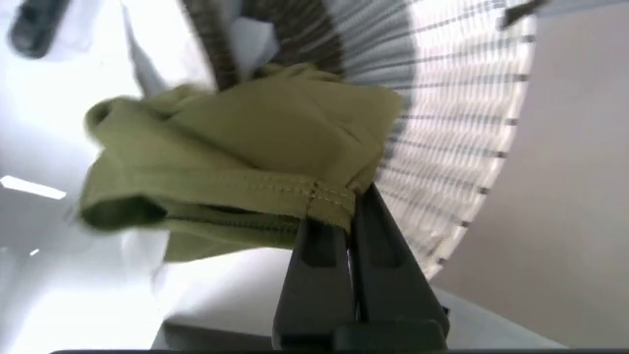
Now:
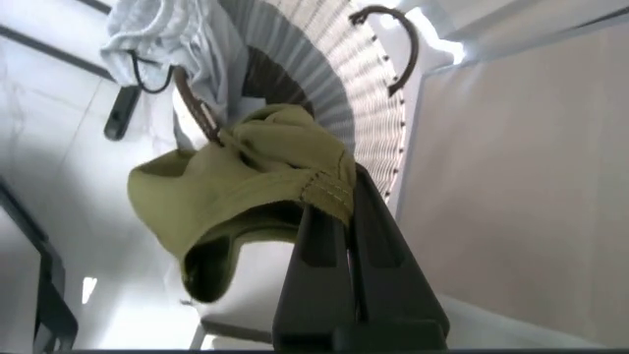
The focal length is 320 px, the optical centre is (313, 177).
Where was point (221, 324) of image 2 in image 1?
[190, 327]
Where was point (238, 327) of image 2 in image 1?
[211, 330]
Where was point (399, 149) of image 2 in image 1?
[507, 120]
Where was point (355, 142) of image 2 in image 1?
[414, 101]
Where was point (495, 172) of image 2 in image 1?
[550, 159]
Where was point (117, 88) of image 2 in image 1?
out of view
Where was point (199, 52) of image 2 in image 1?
out of view
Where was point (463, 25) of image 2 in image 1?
out of view
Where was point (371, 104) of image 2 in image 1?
[460, 42]
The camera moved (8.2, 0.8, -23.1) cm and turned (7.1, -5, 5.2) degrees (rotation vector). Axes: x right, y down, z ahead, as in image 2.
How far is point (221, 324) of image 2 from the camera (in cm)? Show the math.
Same point in image 1: (190, 327)
Lens distortion: small
Corrected for the turn = (190, 327) rotated by (-7.1, 5, -5.2) degrees = (230, 383)
Shift in y = 383 - 324 = 59 px
Pixels from centre = 383 - 177 = 206 px
Depth = (focal length * move down - pixels from centre * move ahead) / shift = (320 * 0.8 - 206 * (-23.1)) / 59 = (256 - (-4758.6)) / 59 = 5014.6 / 59 = 85.0 cm
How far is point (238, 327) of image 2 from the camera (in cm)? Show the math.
Same point in image 1: (211, 330)
Lens distortion: small
Corrected for the turn = (211, 330) rotated by (-7.1, 5, -5.2) degrees = (252, 386)
Shift in y = 386 - 327 = 59 px
Pixels from centre = 386 - 177 = 209 px
Depth = (focal length * move down - pixels from centre * move ahead) / shift = (320 * 0.8 - 209 * (-23.1)) / 59 = (256 - (-4827.9)) / 59 = 5083.9 / 59 = 86.2 cm
